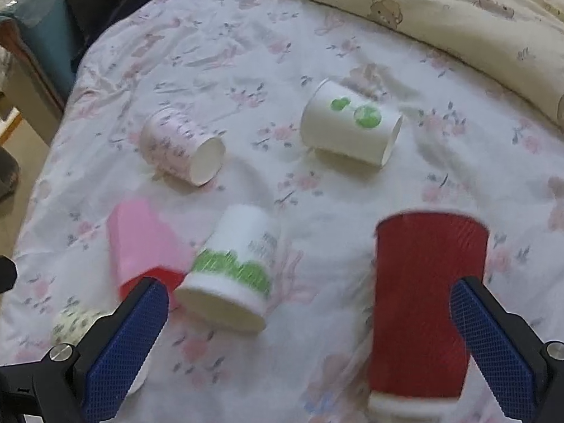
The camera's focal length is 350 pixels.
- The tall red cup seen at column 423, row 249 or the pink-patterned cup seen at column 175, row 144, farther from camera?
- The pink-patterned cup
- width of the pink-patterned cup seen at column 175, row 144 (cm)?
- 5.6 cm
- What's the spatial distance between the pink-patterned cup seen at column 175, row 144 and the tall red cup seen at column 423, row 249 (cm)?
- 24.0 cm
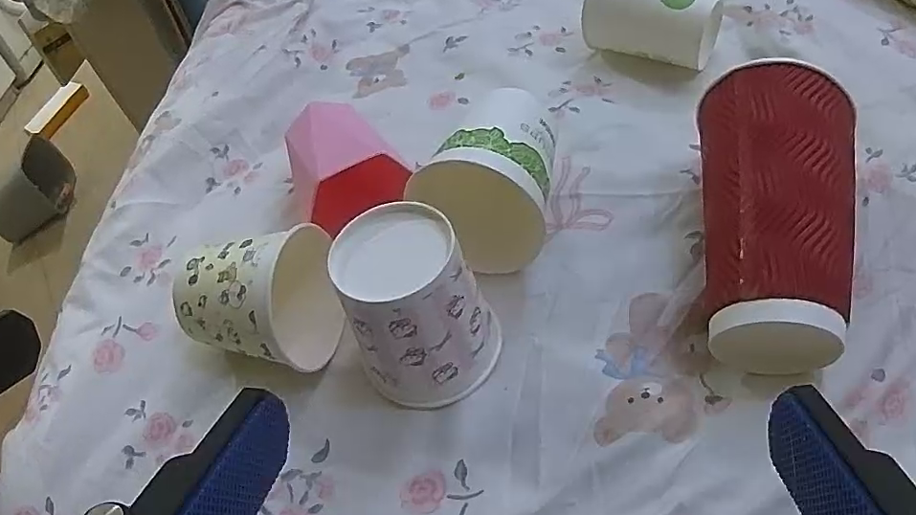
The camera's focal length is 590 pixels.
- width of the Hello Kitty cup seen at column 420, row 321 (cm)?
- 5.4 cm
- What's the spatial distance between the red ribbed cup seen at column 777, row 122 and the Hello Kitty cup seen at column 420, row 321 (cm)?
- 17.5 cm
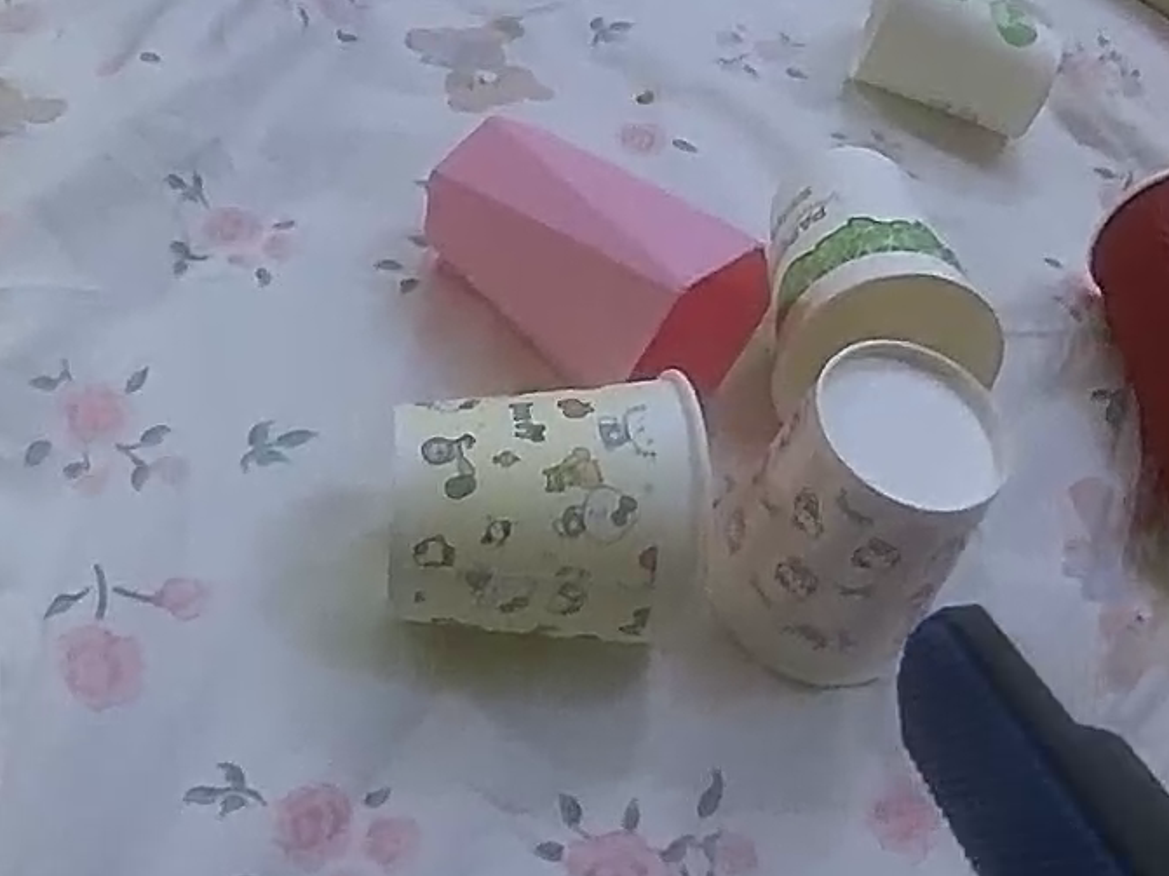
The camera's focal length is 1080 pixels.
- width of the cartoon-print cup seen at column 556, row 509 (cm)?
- 6.8 cm
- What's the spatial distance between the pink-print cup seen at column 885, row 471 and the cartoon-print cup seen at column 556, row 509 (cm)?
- 7.6 cm
